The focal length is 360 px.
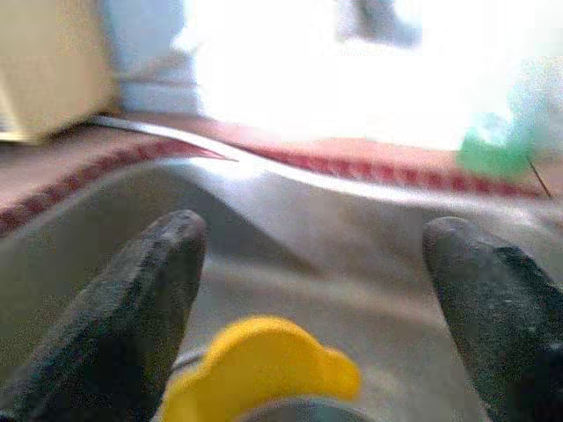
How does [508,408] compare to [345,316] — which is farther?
[345,316]

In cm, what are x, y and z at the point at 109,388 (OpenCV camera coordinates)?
(-2.8, 3.0, 5.6)

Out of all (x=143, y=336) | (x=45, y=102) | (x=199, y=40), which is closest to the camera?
(x=143, y=336)

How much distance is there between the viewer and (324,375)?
26.7 cm

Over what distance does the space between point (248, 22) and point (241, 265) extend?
26.2 centimetres

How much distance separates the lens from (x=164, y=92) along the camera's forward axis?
1.410ft

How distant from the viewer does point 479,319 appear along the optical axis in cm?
7.3

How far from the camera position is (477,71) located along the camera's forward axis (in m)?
0.328

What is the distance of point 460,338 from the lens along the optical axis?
0.266 ft

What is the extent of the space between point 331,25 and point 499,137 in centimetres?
18.7

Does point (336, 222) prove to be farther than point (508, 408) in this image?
Yes

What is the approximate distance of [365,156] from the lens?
1.091 ft

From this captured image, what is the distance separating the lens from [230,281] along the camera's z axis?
394 millimetres

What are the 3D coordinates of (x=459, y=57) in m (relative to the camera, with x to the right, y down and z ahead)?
(0.168, -0.138, 0.326)

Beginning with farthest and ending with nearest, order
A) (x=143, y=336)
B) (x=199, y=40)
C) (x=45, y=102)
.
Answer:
(x=199, y=40)
(x=45, y=102)
(x=143, y=336)

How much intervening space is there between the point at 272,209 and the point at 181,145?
11.6cm

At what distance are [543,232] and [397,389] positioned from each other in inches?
6.95

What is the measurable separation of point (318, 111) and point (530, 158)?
20.5cm

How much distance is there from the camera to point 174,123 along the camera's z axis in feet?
1.344

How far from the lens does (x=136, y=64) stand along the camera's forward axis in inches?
16.49

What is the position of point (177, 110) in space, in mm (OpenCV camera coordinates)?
(-130, -118, 437)

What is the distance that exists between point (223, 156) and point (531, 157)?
277 millimetres
